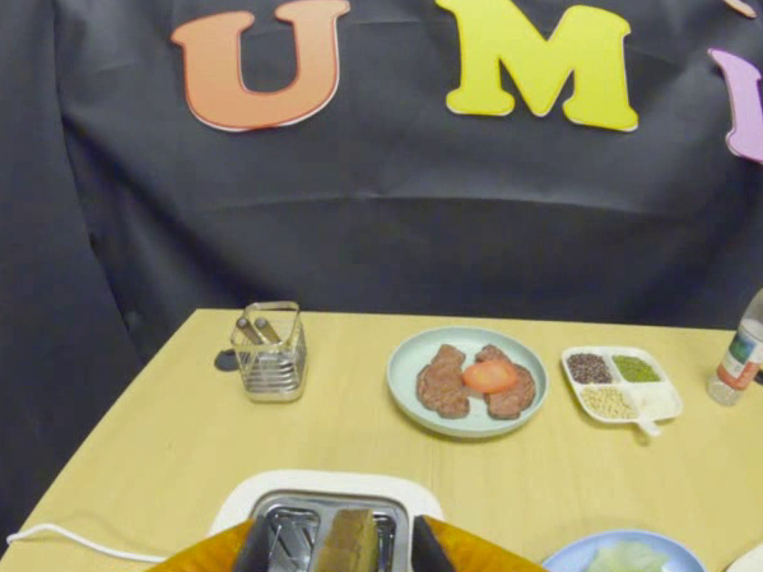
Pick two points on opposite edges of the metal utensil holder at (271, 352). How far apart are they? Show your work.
True size ~ 8.2 cm
Edge pixels: (235, 354), (306, 350)
Apparent size = sqrt((306 - 235)**2 + (354 - 350)**2) = 71 px
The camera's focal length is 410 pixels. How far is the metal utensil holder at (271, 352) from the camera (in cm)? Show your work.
Depth = focal length * true size / apparent size = 410 * 8.2 / 71 = 47.4 cm
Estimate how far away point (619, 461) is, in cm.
36.4
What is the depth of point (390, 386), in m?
0.47
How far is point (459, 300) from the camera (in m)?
0.75
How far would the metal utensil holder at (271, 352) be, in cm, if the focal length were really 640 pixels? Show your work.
Depth = focal length * true size / apparent size = 640 * 8.2 / 71 = 73.9 cm
